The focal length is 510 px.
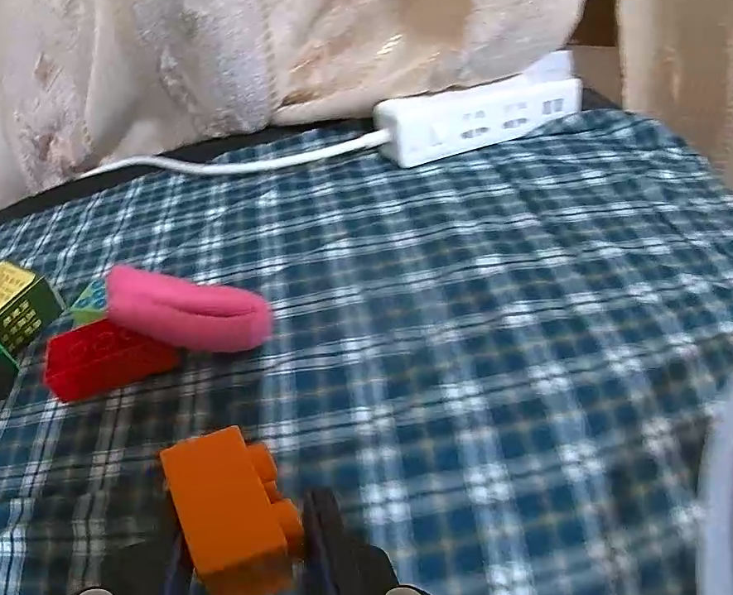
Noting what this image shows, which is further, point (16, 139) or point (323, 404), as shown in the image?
point (16, 139)

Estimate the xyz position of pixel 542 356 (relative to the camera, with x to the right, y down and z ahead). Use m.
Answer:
(0.077, 0.023, 0.210)

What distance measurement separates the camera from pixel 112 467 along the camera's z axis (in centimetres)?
18.3

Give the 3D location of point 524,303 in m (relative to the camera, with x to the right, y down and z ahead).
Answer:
(0.076, 0.001, 0.237)

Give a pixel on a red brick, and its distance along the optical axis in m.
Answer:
(107, 359), 0.205 m

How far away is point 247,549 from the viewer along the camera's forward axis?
0.086m

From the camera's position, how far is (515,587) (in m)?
0.139

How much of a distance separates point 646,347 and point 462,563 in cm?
13.1

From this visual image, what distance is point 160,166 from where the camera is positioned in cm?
41.0

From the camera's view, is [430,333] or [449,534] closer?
[449,534]

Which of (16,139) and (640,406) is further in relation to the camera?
(16,139)

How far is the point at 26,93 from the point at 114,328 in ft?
0.954

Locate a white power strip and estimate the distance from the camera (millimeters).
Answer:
(479, 119), 359 millimeters

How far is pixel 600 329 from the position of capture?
0.720 ft

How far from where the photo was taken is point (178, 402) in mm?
209

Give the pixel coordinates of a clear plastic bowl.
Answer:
[724,451]

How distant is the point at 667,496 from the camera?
0.155 m

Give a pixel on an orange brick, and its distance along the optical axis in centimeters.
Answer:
[235,518], 9.1 centimeters

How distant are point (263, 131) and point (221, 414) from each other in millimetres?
292

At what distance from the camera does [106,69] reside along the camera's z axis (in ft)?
1.102

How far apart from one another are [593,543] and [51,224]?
43.4cm
